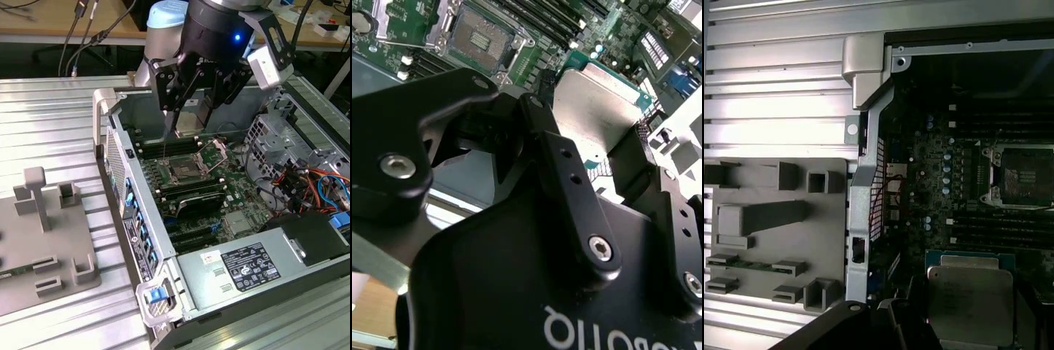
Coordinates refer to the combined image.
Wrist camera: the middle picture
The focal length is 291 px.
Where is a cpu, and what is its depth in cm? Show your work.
Location: (593, 108)
Opposite edges: (560, 80), (622, 136)
Span in pixels = sqrt((622 - 560)**2 + (136 - 80)**2) = 84 px
Physical span ~ 4.3 cm
Depth = focal length * physical span / span in pixels = 291 * 4.3 / 84 = 14.9 cm
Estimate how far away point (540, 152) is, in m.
0.09
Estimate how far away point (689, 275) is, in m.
0.08
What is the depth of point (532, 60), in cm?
32.9
